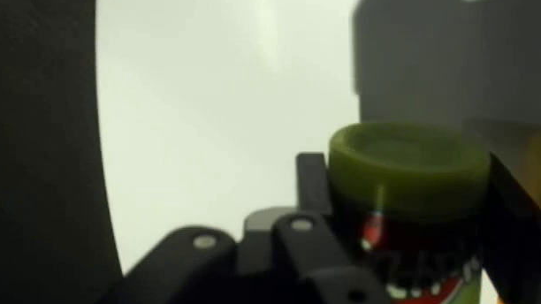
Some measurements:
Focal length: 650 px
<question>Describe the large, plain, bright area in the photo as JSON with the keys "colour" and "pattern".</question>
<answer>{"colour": "white", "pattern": "plain"}</answer>
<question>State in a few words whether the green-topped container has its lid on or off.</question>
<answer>Lid on</answer>
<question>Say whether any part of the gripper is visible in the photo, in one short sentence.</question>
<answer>Yes, dark parts of the gripper are visible at the bottom.</answer>
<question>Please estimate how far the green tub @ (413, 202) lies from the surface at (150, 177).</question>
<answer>roughly 135 mm</answer>
